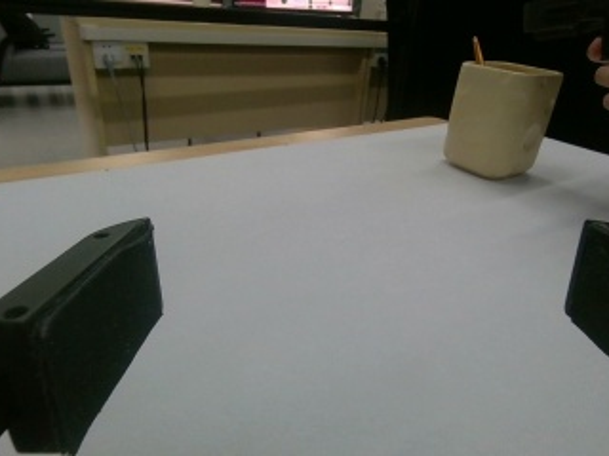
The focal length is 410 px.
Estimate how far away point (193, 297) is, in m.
0.238
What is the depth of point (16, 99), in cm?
320.5
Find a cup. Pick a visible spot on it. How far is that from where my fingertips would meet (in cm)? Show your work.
Where the fingertips would meet: at (356, 235), depth ≈ 11.2 cm
Cup: at (505, 92), depth ≈ 40.2 cm
Forward = object depth - fingertip depth = 40.2 - 11.2 = 29.0 cm
Right of the fingertips ≈ 17.1 cm
Down from the fingertips ≈ -13.5 cm
Straight-line distance = √(forward² + right² + down²) = √(29.0² + 17.1² + (-13.5)²) = 36.3 cm
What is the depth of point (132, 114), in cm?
147.7
